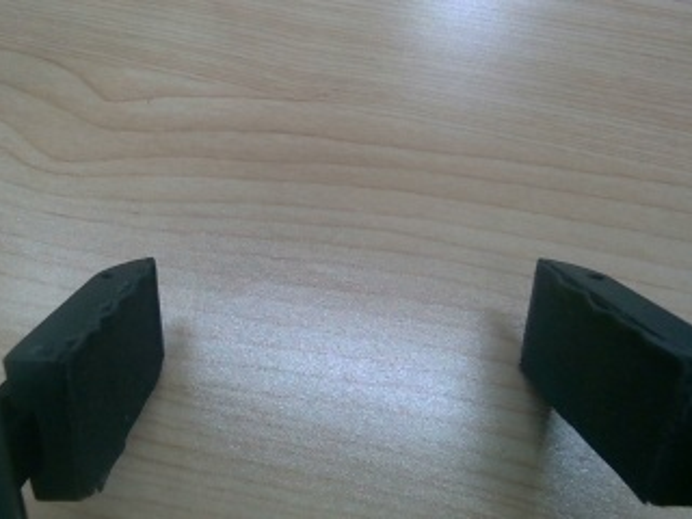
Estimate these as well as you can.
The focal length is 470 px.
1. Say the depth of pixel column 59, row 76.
About 13.9 cm.
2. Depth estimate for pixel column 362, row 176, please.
About 13.1 cm.
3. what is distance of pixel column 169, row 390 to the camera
About 10.0 cm.
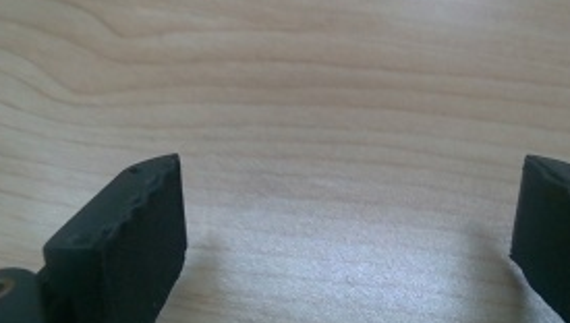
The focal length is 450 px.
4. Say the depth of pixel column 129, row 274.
About 7.2 cm.
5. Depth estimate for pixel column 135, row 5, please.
About 16.0 cm.
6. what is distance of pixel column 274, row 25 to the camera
About 15.2 cm.
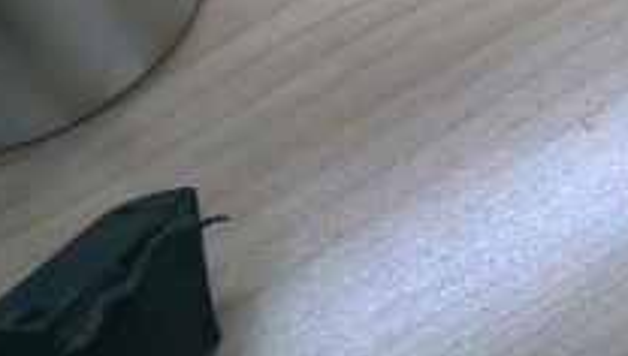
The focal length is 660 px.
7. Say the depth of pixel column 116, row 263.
About 7.5 cm.
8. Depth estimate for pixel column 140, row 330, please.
About 7.6 cm.
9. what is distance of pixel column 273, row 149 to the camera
About 11.9 cm.
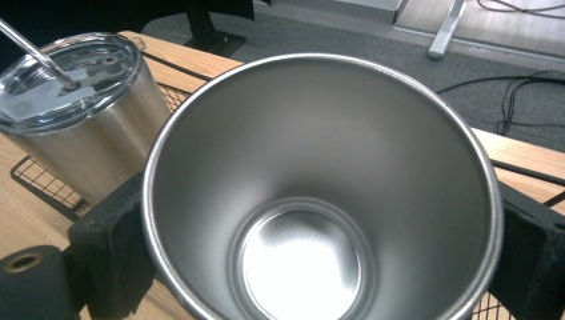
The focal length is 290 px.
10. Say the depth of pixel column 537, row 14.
About 147.7 cm.
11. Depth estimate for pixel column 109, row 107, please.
About 15.8 cm.
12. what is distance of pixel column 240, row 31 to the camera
About 165.6 cm.
